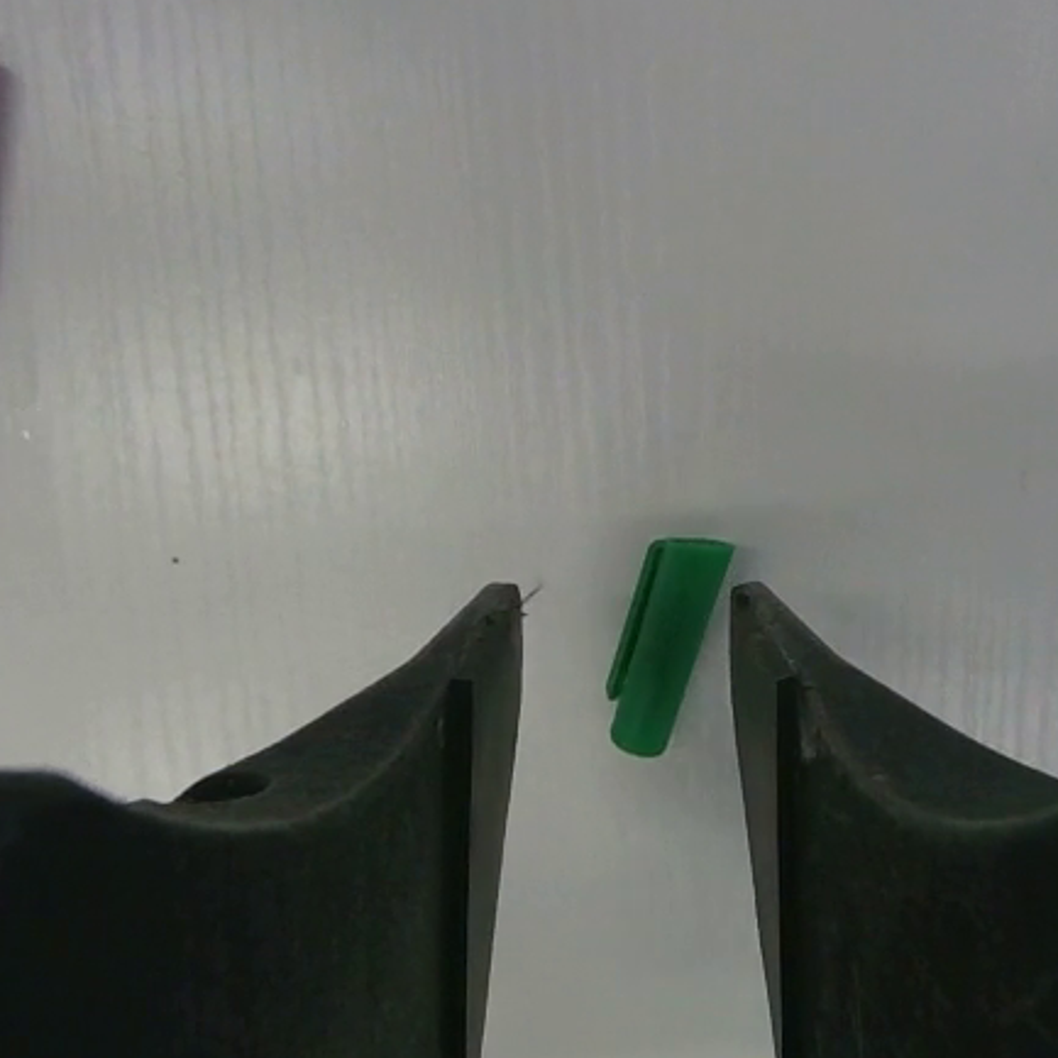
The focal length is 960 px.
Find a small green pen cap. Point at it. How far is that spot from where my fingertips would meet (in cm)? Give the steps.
Where the fingertips would meet: at (624, 603), depth ≈ 15.0 cm
Small green pen cap: at (665, 643), depth ≈ 17.1 cm
Forward = object depth − fingertip depth = 17.1 − 15.0 = 2.1 cm
Right of the fingertips ≈ 0.7 cm
Down from the fingertips ≈ 0.9 cm
Distance = √(forward² + right² + down²) = √(2.1² + 0.7² + 0.9²) = 2.4 cm
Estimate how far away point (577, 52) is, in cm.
16.4
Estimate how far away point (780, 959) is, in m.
0.10
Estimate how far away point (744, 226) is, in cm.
16.6
